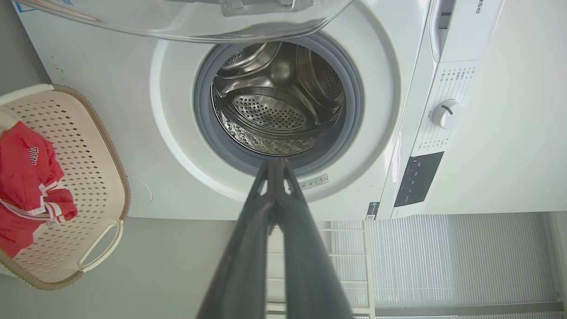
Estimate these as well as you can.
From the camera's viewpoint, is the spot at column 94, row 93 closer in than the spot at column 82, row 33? no
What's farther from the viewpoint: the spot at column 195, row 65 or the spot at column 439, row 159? spot at column 439, row 159
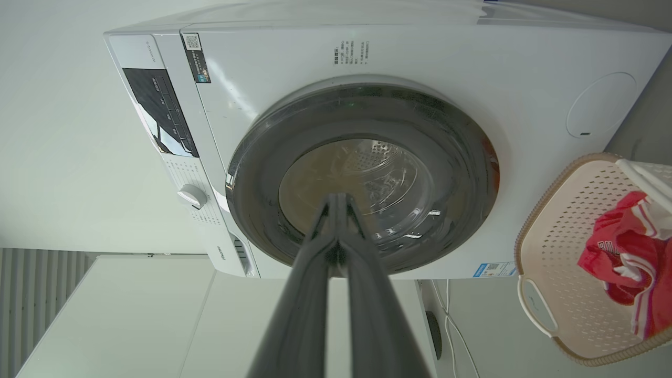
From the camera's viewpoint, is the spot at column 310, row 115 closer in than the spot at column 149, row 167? yes
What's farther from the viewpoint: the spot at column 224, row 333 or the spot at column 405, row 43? spot at column 224, row 333
